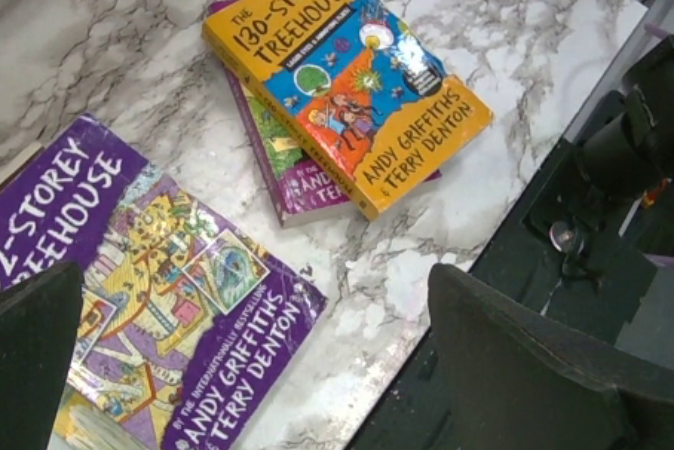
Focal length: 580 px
Operator: Quick one: tapping the purple book @ (x=174, y=271) to move it farther from the orange-yellow book @ (x=351, y=79). right or left side, as seen in the image?
Robot: Right.
Operator: Do you disagree or agree: the gripper isn't to the left of the orange-yellow book @ (x=351, y=79) in the wrist camera image.
Robot: Disagree.
Operator: Calling sorted(objects, key=lambda o: o.y) on pixel coordinates with y pointing down, which is first, the orange-yellow book @ (x=351, y=79) or the purple book @ (x=174, y=271)?
Robot: The orange-yellow book.
Operator: Without any mirroring error, which side of the gripper does the purple book @ (x=174, y=271) show up on in the camera image, right or left?
Robot: Left.
Operator: With a gradient filter shading the upper part of the frame, which of the orange-yellow book @ (x=351, y=79) or the purple book @ (x=174, y=271) receives heavier shading?
Robot: The orange-yellow book.
